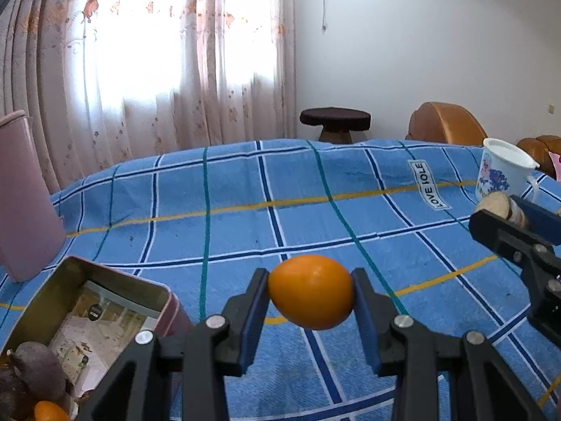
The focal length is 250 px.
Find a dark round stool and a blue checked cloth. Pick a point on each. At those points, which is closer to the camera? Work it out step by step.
Dark round stool: at (338, 122), depth ≈ 186.2 cm
Blue checked cloth: at (277, 200), depth ≈ 30.4 cm
Comparison: 30.4 < 186.2
Closer: blue checked cloth
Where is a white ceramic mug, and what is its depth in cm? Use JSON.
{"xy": [508, 167], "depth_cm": 26.4}
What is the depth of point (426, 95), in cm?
199.2
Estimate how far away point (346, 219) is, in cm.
28.6
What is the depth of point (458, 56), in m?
1.675
